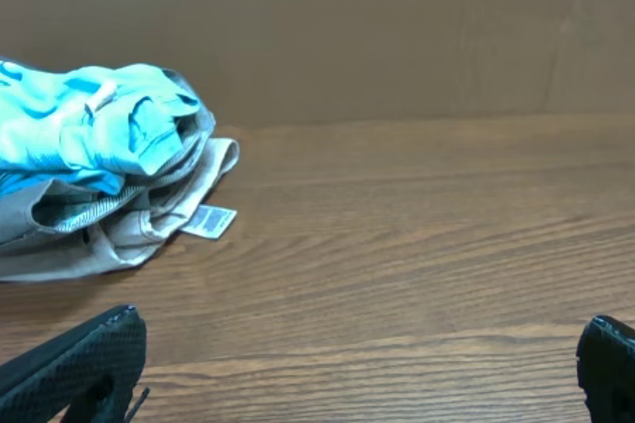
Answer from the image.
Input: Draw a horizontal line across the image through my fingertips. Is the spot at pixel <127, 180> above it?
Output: yes
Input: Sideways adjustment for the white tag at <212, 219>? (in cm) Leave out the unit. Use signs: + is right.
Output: -13.8
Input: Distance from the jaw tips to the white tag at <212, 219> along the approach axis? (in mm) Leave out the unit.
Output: 281
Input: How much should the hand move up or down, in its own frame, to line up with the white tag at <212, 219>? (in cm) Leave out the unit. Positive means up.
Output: -14.9
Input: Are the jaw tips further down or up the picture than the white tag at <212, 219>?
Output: down
